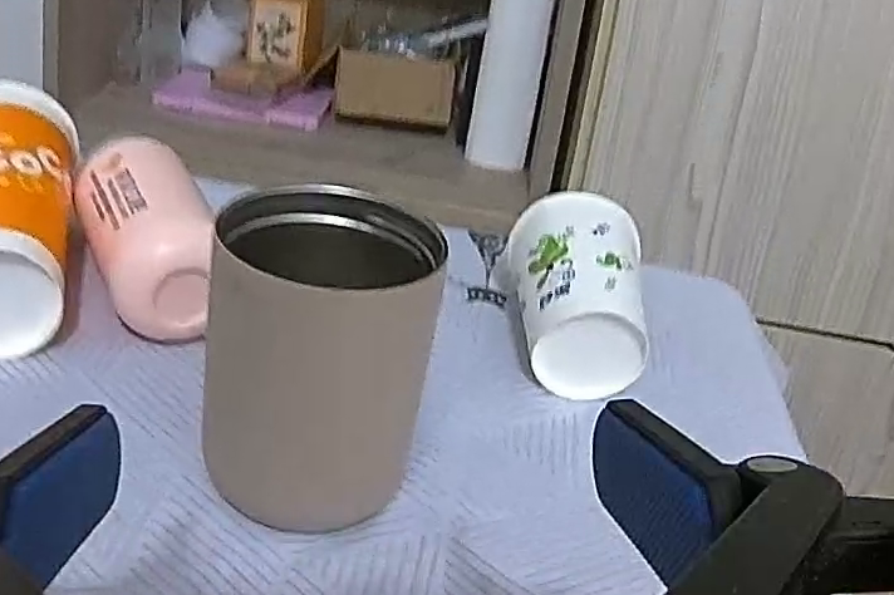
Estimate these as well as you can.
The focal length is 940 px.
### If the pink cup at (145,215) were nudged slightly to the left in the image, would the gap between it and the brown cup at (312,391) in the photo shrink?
no

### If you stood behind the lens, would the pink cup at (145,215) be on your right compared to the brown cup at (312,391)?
no

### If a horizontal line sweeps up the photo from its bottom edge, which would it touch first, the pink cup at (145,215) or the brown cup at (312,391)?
the brown cup

